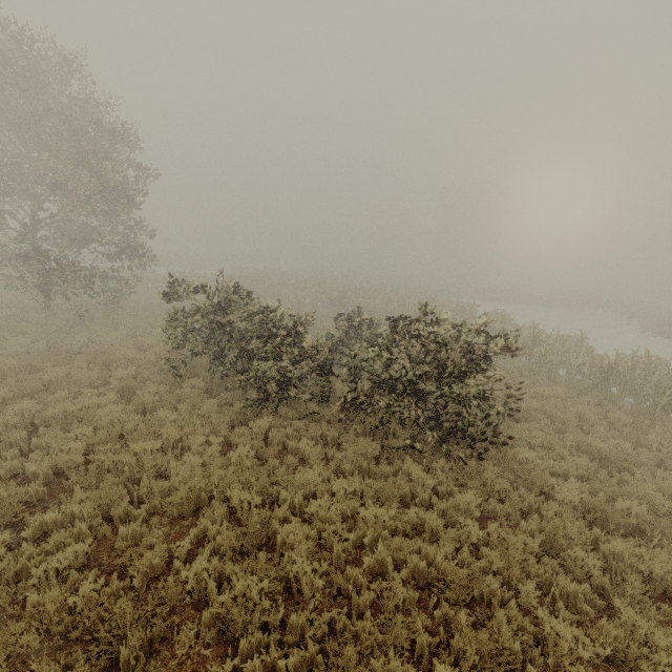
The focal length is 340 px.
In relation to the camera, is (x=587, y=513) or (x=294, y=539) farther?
(x=587, y=513)

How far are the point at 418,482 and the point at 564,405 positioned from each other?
7559mm

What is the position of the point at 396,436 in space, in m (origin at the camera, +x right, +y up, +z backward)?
(1.59, -2.64, -8.84)

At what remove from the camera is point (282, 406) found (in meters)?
9.01

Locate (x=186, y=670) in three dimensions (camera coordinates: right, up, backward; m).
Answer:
(-1.72, -3.83, -3.85)

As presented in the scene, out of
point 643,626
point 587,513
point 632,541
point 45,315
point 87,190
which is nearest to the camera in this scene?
point 643,626

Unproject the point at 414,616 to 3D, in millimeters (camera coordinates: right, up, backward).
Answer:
(1062, -3814, -4562)

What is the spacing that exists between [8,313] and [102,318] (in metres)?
4.13

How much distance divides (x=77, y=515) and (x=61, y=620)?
68.7 inches

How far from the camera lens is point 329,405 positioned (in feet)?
35.2

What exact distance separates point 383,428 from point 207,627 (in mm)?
5550

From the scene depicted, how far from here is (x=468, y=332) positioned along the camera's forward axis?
25.5 feet

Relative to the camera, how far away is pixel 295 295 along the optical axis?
96.7 feet

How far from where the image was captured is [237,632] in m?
4.03

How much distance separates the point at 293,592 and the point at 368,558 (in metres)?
1.19

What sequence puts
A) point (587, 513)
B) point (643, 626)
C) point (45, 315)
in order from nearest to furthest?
point (643, 626) → point (587, 513) → point (45, 315)

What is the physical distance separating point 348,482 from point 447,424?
110 inches

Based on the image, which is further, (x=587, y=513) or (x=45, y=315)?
(x=45, y=315)

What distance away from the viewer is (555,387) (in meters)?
12.5

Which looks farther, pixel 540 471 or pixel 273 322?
pixel 273 322

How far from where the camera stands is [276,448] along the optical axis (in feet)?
24.5

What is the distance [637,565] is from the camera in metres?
5.47

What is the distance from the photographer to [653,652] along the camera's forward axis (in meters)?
4.18
